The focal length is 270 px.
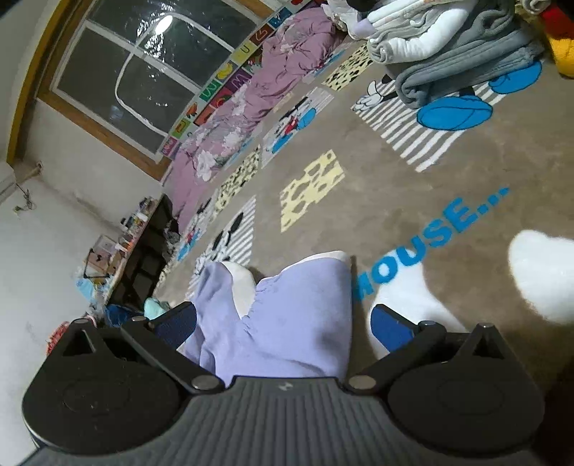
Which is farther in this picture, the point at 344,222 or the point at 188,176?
the point at 188,176

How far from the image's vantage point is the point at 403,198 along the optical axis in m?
0.27

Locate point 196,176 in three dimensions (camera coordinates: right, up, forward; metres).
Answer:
(-0.545, 0.409, 1.570)

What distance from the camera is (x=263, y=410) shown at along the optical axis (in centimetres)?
4.7

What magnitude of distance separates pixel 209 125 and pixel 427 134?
158.6 centimetres

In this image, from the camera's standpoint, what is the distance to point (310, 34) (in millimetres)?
1081

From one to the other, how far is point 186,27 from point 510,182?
1960 mm

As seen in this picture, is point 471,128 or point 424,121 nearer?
point 471,128

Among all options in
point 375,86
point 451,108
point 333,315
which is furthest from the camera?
point 375,86

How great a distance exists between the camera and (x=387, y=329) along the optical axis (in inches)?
4.44

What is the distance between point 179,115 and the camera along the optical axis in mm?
1660

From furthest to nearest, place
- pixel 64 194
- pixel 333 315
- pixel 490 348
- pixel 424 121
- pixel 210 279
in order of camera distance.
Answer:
pixel 64 194
pixel 210 279
pixel 424 121
pixel 333 315
pixel 490 348

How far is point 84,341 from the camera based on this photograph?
0.07 meters

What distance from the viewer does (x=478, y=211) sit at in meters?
0.18

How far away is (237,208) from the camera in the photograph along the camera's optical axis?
751mm

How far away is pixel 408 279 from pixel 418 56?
29.1cm

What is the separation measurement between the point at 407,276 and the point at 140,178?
2228mm

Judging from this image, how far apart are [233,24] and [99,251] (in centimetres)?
202.1

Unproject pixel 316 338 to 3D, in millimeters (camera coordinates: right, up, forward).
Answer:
(26, -77, 202)

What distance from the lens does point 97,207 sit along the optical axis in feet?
6.78

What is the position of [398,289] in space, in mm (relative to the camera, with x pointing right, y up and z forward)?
(100, -42, 216)

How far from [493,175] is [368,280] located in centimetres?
16.1

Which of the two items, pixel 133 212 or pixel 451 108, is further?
pixel 133 212
